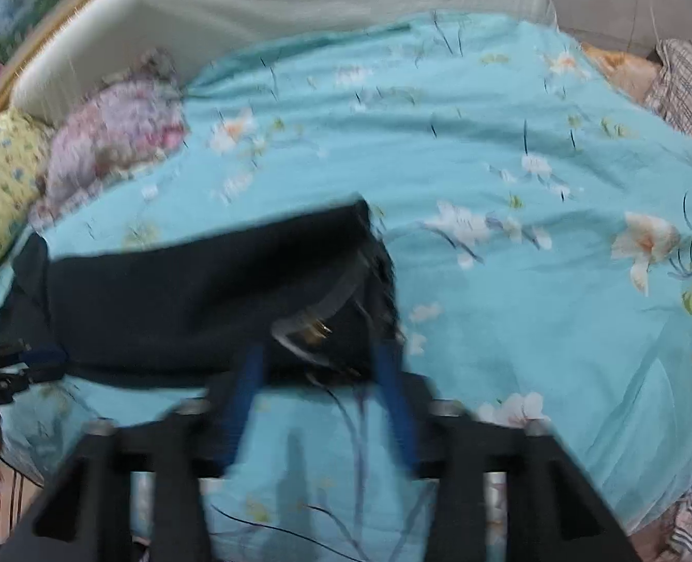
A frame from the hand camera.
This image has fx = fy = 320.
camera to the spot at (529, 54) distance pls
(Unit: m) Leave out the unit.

0.379

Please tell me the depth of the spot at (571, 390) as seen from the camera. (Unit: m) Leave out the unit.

0.129

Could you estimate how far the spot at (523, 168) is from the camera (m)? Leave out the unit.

0.244

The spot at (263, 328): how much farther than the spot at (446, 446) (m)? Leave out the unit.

0.111

